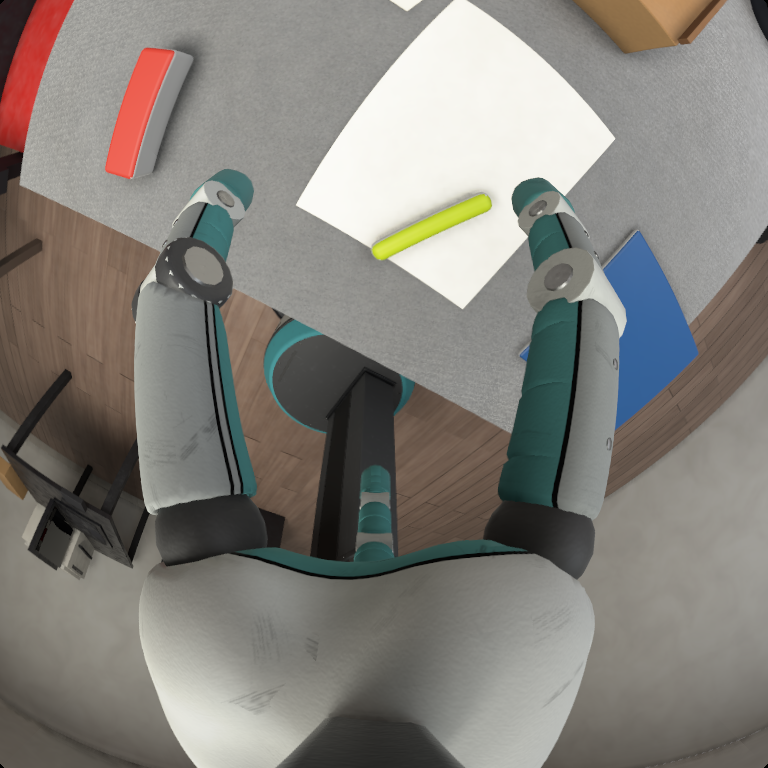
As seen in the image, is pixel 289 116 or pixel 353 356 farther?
pixel 353 356

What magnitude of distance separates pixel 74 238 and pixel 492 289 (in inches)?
70.81

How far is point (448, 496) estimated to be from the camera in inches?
88.15

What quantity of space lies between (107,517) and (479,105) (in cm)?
207.2

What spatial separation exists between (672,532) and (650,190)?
284.5 cm

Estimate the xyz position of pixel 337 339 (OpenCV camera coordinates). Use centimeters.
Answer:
(-7.3, -7.0, 50.6)

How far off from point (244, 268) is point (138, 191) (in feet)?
0.723

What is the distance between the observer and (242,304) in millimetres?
1251

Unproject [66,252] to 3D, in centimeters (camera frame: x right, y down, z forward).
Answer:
(-158.2, -65.5, 97.1)

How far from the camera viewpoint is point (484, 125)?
29.5 cm

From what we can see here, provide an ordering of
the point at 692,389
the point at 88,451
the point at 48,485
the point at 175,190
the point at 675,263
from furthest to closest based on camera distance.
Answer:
the point at 88,451 → the point at 692,389 → the point at 48,485 → the point at 675,263 → the point at 175,190

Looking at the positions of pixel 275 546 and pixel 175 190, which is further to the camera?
pixel 275 546

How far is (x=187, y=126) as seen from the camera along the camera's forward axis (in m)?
0.276

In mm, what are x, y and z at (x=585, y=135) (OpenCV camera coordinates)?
(267, -329, 283)

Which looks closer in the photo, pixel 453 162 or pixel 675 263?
pixel 453 162

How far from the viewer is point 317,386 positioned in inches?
47.42

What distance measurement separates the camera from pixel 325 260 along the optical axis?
16.57 inches

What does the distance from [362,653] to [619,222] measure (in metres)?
0.560

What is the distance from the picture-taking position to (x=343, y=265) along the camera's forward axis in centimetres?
42.6

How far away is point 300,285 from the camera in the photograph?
444mm

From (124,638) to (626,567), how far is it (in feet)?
14.542

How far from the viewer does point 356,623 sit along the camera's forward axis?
1.24 inches

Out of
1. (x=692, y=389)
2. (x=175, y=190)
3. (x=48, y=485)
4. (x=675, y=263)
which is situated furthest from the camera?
(x=692, y=389)
